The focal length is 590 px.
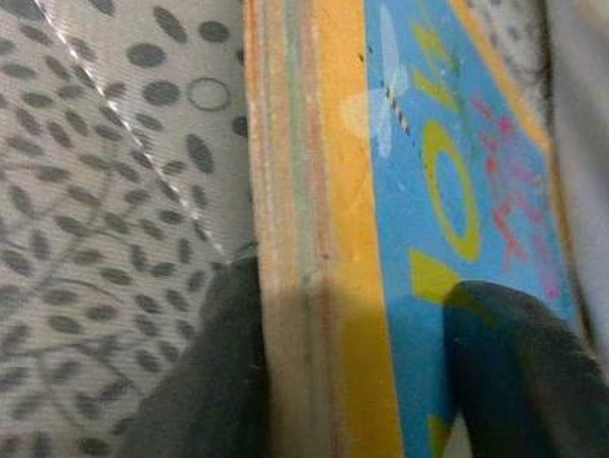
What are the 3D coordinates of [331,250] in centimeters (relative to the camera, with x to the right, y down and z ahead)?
(0.4, 0.3, 7.8)

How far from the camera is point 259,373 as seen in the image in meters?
0.072

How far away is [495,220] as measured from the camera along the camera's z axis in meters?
0.163

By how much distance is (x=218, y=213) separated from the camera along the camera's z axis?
0.319 feet

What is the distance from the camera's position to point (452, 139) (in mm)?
143

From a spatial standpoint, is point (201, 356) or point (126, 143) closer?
point (201, 356)

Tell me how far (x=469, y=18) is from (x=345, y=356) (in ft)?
0.549

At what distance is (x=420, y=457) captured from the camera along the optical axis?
8.0 cm

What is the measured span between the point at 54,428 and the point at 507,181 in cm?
16.0

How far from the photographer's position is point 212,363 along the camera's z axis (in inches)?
2.79

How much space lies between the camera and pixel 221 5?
0.108 m

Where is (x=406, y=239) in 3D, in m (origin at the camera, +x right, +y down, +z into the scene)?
(0.017, 0.002, 0.100)

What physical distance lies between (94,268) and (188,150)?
0.081ft

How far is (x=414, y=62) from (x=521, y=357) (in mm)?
81

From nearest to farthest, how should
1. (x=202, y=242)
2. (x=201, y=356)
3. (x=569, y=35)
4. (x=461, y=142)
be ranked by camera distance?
(x=201, y=356), (x=202, y=242), (x=461, y=142), (x=569, y=35)

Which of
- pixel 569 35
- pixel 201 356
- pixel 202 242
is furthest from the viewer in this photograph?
pixel 569 35

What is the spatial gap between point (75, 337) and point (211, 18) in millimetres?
59

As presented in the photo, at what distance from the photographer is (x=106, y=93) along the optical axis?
3.78 inches

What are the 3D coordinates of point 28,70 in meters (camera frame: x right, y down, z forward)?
(-0.041, -0.023, 0.089)

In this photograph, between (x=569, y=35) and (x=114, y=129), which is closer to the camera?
(x=114, y=129)

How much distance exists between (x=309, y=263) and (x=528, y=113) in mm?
199

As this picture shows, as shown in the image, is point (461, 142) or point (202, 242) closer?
point (202, 242)

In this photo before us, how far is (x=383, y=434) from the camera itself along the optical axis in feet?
0.246
